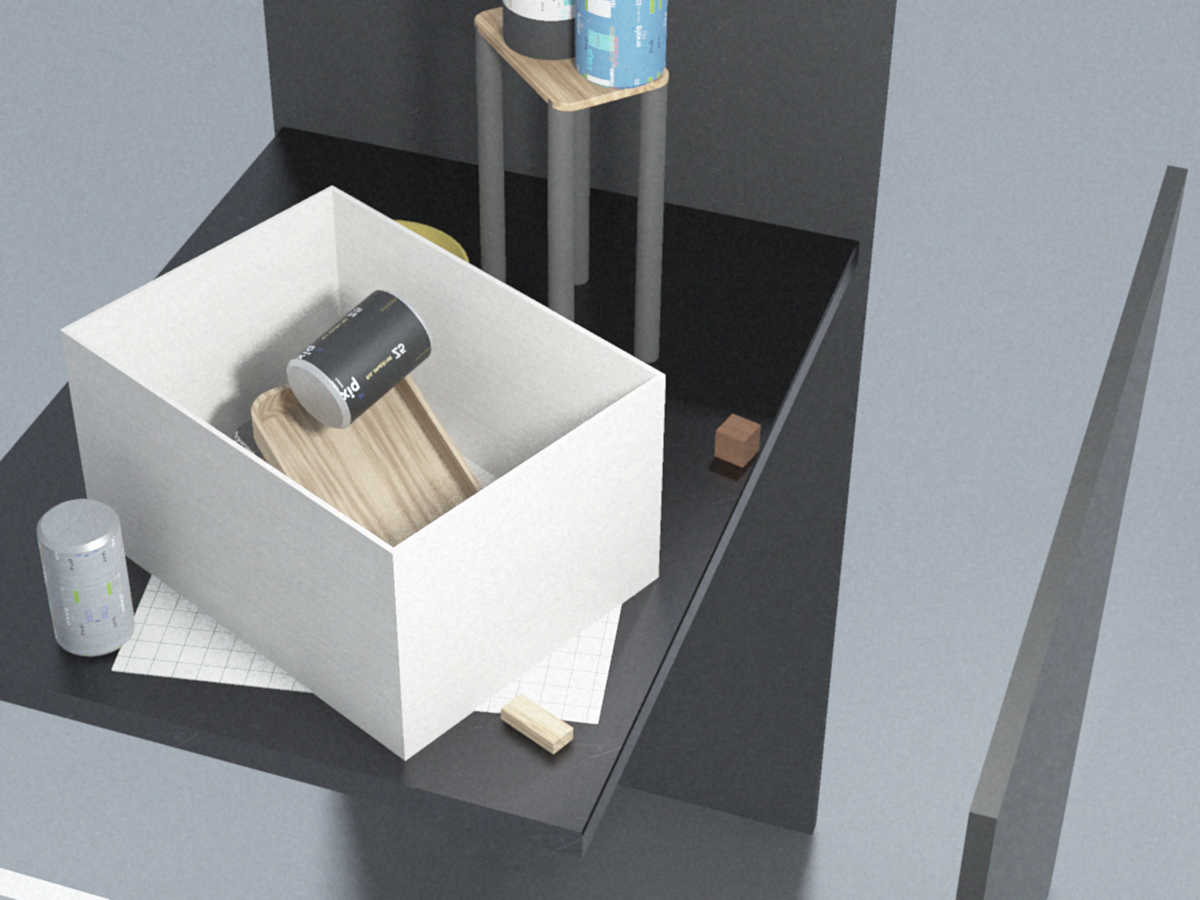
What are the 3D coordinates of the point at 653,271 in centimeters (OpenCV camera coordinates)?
(5.0, -16.7, 228.4)

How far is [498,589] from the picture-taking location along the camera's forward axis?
6.342 feet

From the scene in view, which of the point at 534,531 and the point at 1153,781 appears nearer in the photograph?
the point at 534,531

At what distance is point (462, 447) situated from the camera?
222.8 cm

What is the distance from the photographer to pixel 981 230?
13.575 ft

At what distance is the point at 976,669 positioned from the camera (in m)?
3.317

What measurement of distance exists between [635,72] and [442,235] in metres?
0.355

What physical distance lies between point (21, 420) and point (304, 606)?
1894 millimetres

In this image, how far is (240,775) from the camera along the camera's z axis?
10.344 ft

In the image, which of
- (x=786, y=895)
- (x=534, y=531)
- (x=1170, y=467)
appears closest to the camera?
(x=534, y=531)

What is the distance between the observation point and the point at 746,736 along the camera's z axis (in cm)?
301.5

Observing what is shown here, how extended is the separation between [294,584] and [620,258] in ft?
2.232

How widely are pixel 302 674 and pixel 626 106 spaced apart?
0.789 metres

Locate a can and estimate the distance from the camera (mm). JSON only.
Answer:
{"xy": [359, 359], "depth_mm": 2062}

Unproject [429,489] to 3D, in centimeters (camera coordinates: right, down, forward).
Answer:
(-14.8, 3.4, 212.0)

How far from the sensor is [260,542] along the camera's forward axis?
6.373 feet

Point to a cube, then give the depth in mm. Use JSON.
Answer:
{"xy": [737, 440], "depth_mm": 2215}

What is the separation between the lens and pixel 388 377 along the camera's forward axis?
2.082 meters

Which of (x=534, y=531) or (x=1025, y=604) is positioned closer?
(x=534, y=531)
